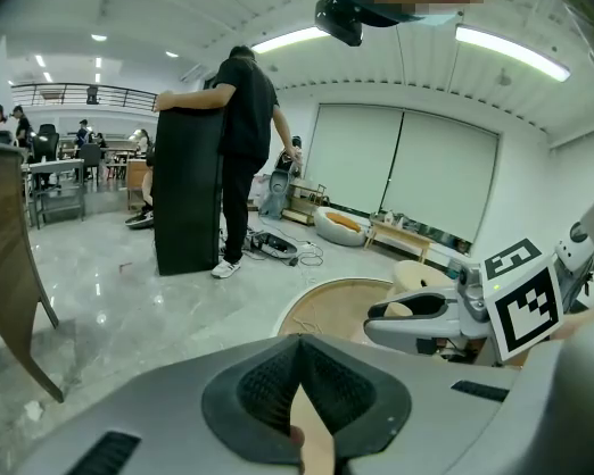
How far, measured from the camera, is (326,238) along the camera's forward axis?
8.693 ft

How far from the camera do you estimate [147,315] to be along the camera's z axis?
0.621 m

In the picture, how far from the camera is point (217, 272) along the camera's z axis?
110.4 centimetres

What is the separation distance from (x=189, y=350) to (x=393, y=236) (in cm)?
264.8

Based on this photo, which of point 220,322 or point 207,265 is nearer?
point 220,322

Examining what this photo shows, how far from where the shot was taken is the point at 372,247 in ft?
9.439

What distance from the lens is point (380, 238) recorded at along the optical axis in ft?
8.970

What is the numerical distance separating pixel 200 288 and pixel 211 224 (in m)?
0.419

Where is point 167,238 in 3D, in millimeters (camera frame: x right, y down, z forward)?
(-797, -10, 914)

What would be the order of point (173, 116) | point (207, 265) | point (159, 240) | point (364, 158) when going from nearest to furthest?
point (173, 116), point (159, 240), point (207, 265), point (364, 158)

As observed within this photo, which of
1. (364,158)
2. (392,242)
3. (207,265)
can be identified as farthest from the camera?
(364,158)

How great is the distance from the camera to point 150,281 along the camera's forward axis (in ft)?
2.759

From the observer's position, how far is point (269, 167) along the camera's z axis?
13.956ft

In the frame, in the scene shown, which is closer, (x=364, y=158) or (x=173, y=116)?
(x=173, y=116)

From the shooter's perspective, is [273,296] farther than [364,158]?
No

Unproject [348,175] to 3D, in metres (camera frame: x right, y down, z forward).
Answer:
(1.068, -1.299, 3.412)

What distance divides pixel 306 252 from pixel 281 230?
2.679 feet

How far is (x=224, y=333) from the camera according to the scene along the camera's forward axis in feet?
2.228

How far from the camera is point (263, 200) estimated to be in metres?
3.565

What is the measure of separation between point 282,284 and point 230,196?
0.703 metres

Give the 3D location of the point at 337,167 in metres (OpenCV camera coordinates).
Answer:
(0.858, -1.507, 3.520)

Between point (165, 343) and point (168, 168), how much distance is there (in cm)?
87.4

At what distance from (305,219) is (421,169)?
7.831 ft
